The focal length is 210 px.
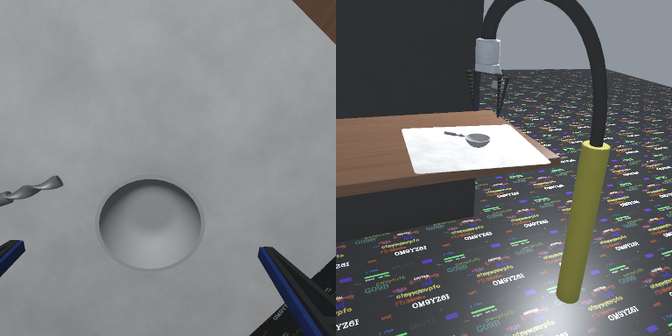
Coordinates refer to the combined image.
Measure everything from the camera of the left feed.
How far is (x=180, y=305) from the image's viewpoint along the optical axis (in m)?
0.211

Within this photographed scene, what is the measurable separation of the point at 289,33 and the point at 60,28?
0.153 meters

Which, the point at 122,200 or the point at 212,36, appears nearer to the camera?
the point at 212,36

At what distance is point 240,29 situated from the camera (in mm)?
144

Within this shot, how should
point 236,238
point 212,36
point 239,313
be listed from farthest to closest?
point 239,313
point 236,238
point 212,36

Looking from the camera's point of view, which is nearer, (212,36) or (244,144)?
(212,36)

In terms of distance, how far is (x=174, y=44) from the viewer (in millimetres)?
145

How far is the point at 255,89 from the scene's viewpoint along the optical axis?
155mm

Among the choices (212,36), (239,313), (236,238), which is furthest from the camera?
(239,313)

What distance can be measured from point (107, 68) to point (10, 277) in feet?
0.663

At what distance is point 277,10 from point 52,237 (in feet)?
0.788

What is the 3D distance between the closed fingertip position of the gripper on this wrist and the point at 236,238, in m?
0.135

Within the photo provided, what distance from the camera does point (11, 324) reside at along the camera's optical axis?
0.691 feet

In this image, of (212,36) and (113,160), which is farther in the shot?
(113,160)

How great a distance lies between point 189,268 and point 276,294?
0.305 ft

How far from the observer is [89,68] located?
14.7 centimetres

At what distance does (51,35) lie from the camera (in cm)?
14.1

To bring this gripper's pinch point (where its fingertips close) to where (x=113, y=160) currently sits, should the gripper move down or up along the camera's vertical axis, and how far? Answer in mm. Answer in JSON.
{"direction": "up", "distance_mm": 36}

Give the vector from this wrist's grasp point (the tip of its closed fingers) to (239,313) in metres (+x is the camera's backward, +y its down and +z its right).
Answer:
(-0.137, 0.117, 0.081)

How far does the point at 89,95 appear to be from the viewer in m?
0.152

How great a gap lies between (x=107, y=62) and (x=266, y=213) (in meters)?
0.173

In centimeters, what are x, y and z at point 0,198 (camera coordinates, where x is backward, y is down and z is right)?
(-16.2, 2.3, -12.7)

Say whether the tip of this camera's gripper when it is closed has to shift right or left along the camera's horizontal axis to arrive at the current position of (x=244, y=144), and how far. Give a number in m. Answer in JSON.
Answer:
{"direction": "right", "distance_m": 0.068}

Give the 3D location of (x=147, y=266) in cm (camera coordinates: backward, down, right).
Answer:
(-16.6, 7.6, -1.6)

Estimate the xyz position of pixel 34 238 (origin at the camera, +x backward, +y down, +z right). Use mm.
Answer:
(-184, 60, -115)

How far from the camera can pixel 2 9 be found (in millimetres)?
136

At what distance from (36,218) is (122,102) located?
4.71 inches
